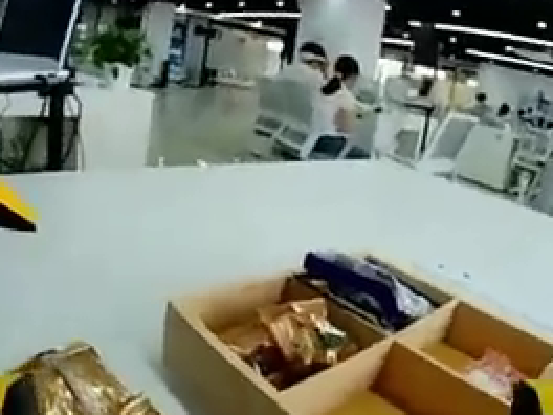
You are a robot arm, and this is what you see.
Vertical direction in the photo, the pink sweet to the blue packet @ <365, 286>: up.
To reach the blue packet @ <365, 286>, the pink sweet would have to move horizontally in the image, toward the left.
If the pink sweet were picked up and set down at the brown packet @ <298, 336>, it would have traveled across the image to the left.
